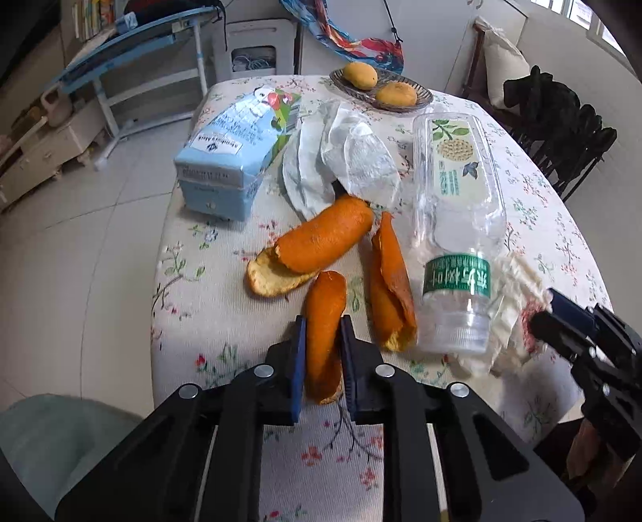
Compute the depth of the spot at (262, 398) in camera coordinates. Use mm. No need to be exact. I'd say 68 millimetres.
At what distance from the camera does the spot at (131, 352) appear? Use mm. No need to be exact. Estimated at 464 millimetres.
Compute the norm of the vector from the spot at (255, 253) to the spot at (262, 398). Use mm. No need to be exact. 94 millimetres or so.
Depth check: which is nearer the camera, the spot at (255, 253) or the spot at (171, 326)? Closer: the spot at (171, 326)
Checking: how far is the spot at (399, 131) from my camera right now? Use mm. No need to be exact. The depth is 237 millimetres.
